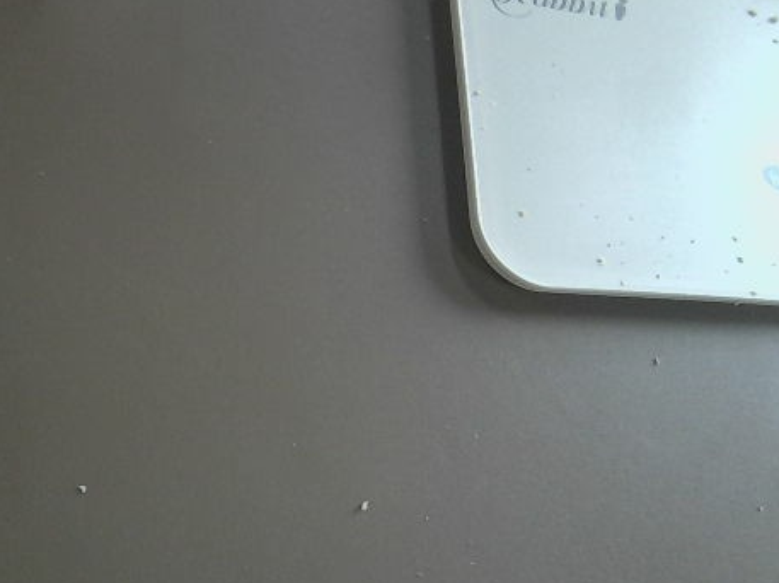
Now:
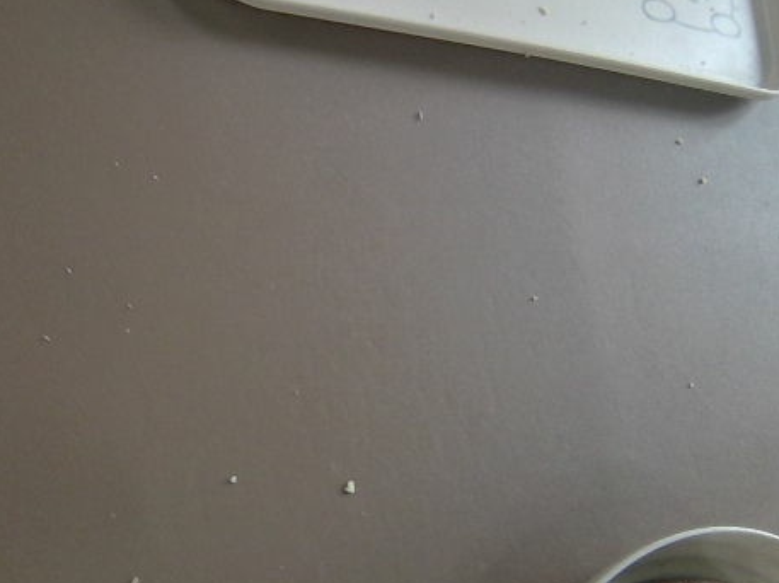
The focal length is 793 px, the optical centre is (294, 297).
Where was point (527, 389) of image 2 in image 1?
out of view
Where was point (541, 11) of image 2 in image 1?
[739, 259]
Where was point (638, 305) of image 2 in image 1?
out of view
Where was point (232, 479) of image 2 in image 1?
out of view
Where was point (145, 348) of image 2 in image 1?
[485, 576]
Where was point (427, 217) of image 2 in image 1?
[673, 447]
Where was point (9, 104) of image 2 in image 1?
[372, 389]
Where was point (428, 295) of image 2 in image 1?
[682, 514]
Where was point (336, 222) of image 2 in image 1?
[607, 458]
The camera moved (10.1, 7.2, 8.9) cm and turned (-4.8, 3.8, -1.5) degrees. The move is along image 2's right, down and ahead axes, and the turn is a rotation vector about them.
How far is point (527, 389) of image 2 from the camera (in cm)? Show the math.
In image 1: out of view, so can't triangulate
Depth by eye ≈ 29.7 cm
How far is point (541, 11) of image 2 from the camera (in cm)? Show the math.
In image 1: (739, 259)
Lens distortion: small
Without the rotation = (739, 259) rotated by (4.8, -3.8, 1.5) degrees = (677, 205)
Parallax in y = 205 − 11 = 194 px
Pixels from centre = 205 − 297 = -92 px
Depth = (focal length × move down − pixels from centre × move ahead) ÷ parallax = (793 × 7.2 − (-92) × 8.9) ÷ 194 = (5709.6 − (-818.8)) ÷ 194 = 6528.4 ÷ 194 = 33.7 cm
